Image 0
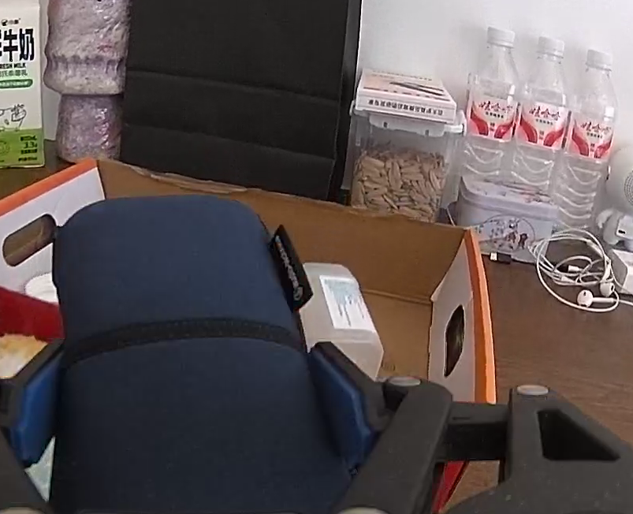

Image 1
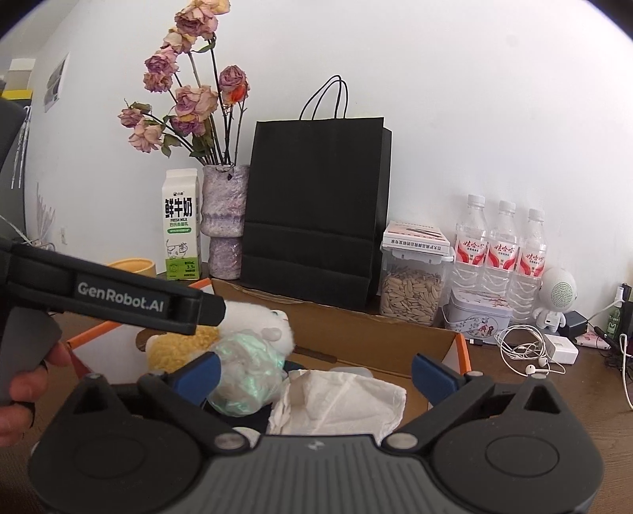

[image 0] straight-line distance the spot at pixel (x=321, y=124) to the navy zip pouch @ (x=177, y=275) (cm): 48.8
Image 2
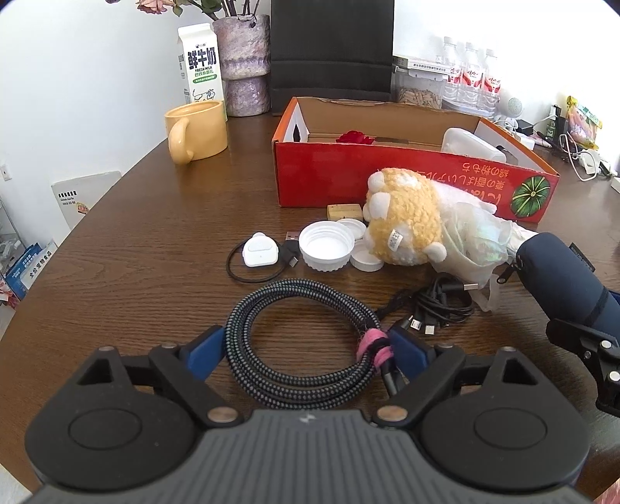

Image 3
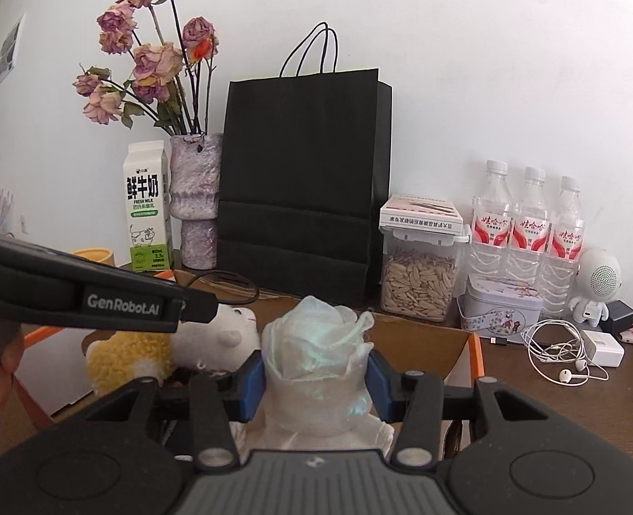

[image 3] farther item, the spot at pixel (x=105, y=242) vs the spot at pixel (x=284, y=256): spot at pixel (x=105, y=242)
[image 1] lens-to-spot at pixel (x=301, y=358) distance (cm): 34.8
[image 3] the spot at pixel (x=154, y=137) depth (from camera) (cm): 69.6
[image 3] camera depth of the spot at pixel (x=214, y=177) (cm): 53.2
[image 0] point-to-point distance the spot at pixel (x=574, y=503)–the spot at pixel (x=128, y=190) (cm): 47.7
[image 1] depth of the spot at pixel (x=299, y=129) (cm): 46.5
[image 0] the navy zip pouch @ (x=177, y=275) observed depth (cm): 13.5
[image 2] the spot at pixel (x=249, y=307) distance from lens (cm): 16.3
